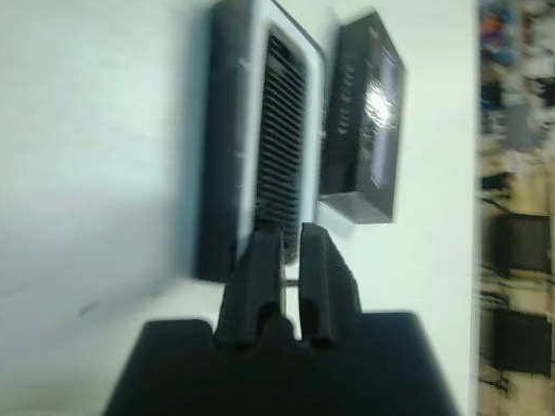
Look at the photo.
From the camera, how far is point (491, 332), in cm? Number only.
193.4
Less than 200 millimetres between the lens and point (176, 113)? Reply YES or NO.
YES.
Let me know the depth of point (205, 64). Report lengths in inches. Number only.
5.0
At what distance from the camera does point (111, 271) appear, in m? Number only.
0.099
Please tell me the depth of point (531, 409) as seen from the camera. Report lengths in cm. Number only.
184.3
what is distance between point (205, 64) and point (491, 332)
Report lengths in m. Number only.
2.459
